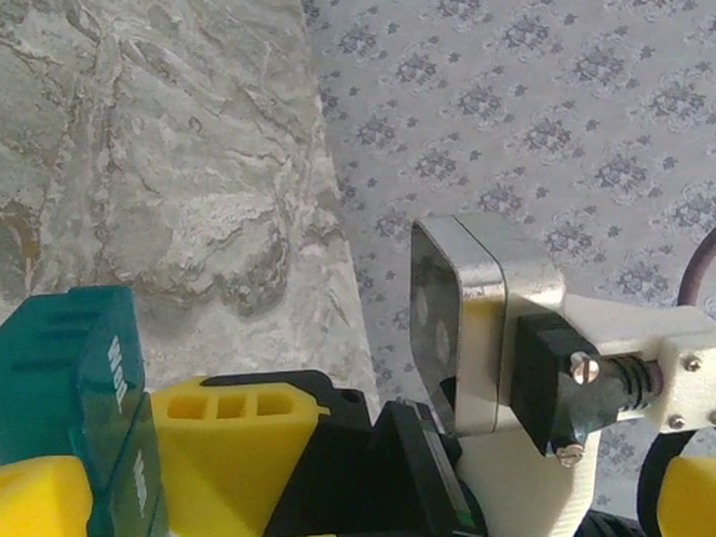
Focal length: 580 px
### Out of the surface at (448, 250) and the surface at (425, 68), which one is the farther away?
The surface at (425, 68)

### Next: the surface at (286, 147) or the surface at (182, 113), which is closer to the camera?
The surface at (182, 113)

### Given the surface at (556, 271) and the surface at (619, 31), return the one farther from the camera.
The surface at (619, 31)

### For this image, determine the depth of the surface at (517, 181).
0.649 metres

